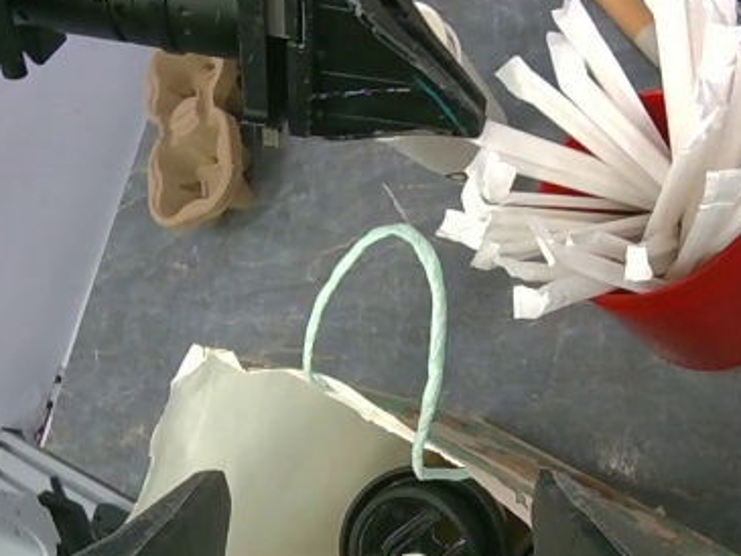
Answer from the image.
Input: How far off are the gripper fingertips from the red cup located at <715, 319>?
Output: 11.9in
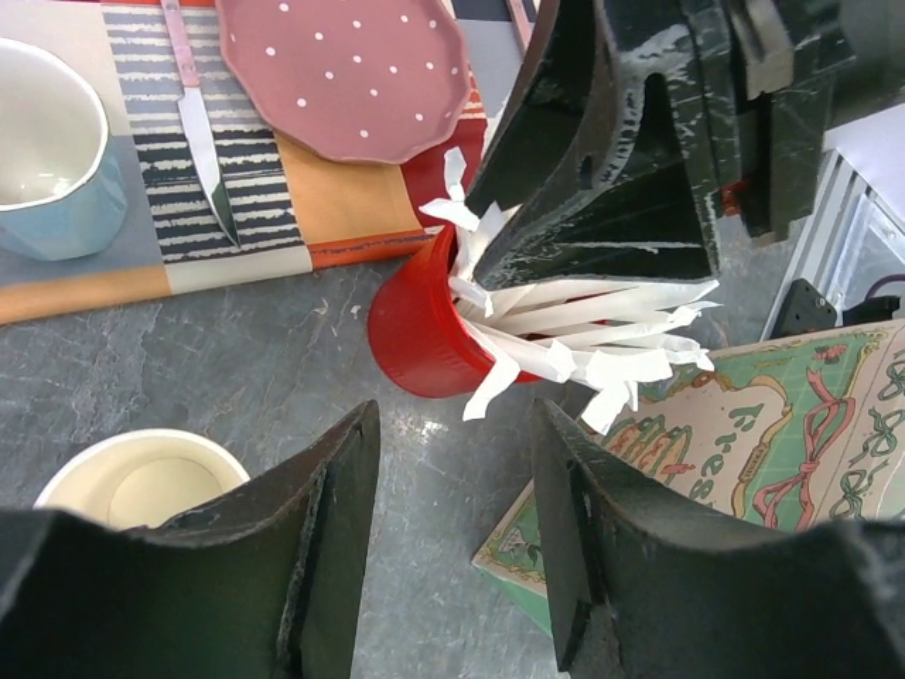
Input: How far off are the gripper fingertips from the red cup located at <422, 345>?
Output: 7.1in
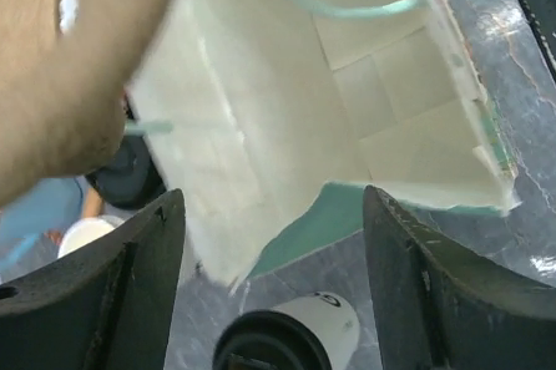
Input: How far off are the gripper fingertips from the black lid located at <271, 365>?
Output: 8.8in
